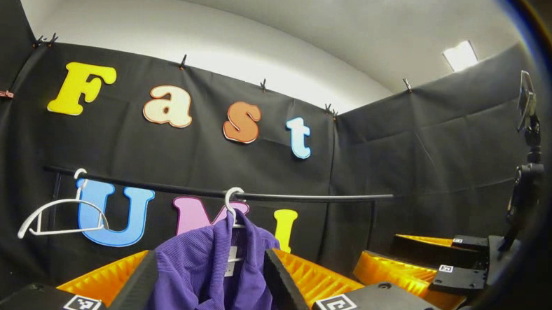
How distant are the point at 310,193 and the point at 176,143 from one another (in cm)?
78.6

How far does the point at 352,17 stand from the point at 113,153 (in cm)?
240.5

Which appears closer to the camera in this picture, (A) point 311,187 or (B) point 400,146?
(B) point 400,146

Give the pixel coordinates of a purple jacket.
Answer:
(201, 301)

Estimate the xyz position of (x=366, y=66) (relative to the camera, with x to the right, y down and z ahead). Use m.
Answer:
(1.262, -1.244, 2.544)

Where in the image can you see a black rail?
[309, 198]

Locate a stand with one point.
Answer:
(523,171)

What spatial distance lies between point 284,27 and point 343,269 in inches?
100.79

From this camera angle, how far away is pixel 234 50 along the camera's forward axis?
1.75 metres

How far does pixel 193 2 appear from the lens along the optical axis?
1.80 m

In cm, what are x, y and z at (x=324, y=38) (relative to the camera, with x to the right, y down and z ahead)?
(66.2, -147.7, 224.2)

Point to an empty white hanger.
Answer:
(61, 217)

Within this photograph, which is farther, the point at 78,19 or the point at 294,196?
the point at 78,19

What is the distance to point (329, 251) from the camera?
118.3cm

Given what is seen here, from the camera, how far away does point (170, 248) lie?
1.125ft

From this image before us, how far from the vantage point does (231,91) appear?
1193 millimetres

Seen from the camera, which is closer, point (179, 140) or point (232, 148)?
point (179, 140)

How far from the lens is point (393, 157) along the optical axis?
1057mm

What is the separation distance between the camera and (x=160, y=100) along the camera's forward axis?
0.94 meters

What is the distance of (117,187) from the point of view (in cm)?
69.8

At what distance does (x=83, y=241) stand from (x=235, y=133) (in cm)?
90.4
